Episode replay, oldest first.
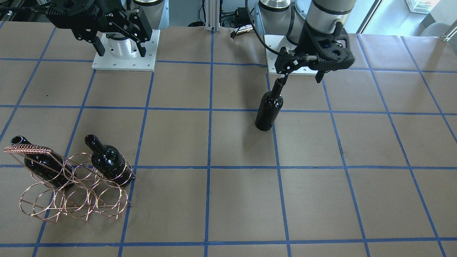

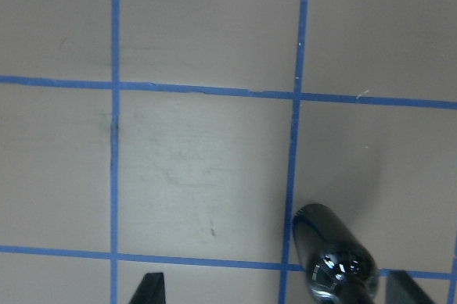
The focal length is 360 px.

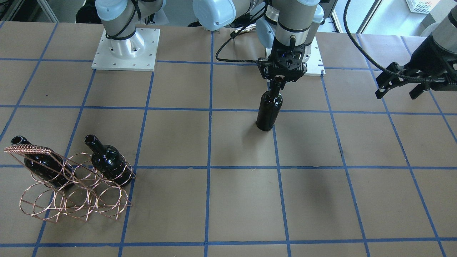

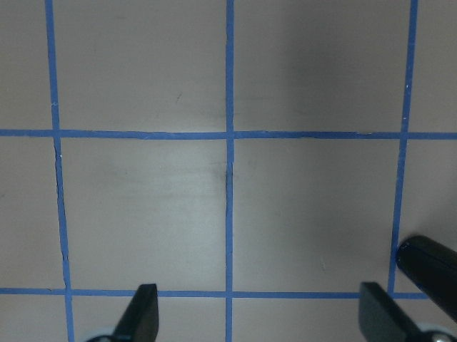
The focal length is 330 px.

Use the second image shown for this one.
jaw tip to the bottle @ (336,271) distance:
0.198 m
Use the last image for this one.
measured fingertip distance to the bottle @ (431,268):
0.349 m
